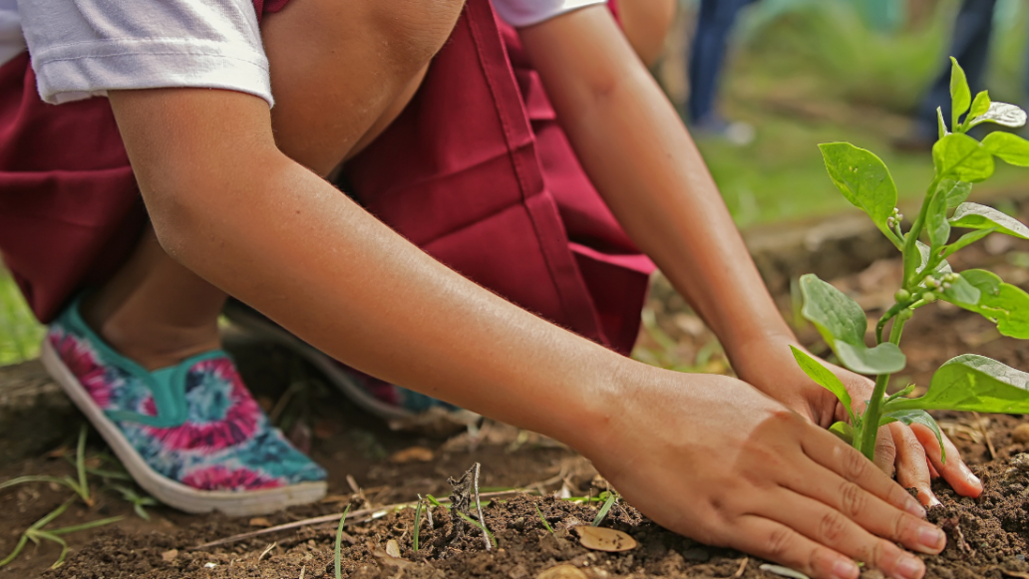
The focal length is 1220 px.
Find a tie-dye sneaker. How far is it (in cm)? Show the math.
Location: (180, 425)
Opposite edges: (44, 341), (310, 501)
Span in the image = √((310 - 44)² + (501 - 341)²) = 310 px
Physical span ≈ 15.9 cm
Distance from the camera = focal length · physical span / span in the image = 1220 · 15.9 / 310 = 62.6 cm
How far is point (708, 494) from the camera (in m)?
0.461
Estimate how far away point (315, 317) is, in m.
0.460
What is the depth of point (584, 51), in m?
0.623
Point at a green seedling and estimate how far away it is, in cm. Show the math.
Location: (940, 281)
Opposite edges: (940, 457), (951, 59)
Span in the image = √((951 - 940)² + (457 - 59)²) = 398 px
Physical span ≈ 14.7 cm
Distance from the camera = focal length · physical span / span in the image = 1220 · 14.7 / 398 = 45.1 cm
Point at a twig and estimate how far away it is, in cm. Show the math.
Location: (337, 517)
Opposite edges: (191, 548), (531, 488)
Span in the image = √((531 - 191)² + (548 - 488)²) = 345 px
Physical span ≈ 15.9 cm
Distance from the camera = focal length · physical span / span in the image = 1220 · 15.9 / 345 = 56.2 cm
